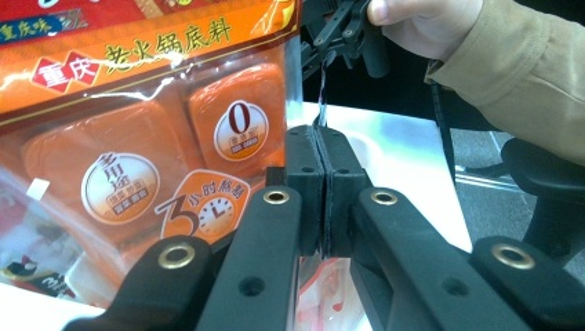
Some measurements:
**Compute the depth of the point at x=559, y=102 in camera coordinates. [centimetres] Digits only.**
27.0

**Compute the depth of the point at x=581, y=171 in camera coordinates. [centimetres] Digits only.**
31.1

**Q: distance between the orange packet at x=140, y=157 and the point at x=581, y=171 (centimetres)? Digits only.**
41.1

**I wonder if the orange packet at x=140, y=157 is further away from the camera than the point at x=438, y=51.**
no

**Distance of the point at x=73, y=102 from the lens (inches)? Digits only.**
4.7

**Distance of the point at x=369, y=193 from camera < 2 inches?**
no

